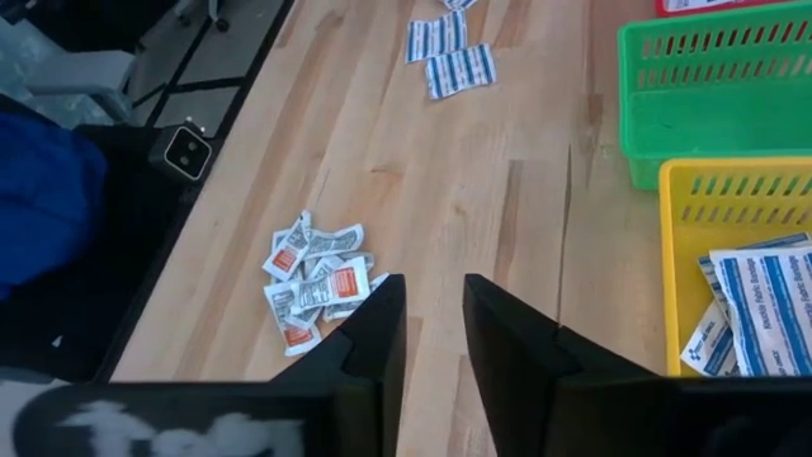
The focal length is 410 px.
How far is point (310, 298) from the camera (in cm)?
31.2
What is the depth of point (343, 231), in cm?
34.0
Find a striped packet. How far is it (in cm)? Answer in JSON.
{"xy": [461, 70], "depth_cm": 39.1}
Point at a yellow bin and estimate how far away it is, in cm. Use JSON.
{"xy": [733, 201], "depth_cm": 23.4}
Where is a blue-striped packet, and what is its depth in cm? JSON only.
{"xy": [765, 274], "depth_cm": 21.8}
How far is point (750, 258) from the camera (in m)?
0.223
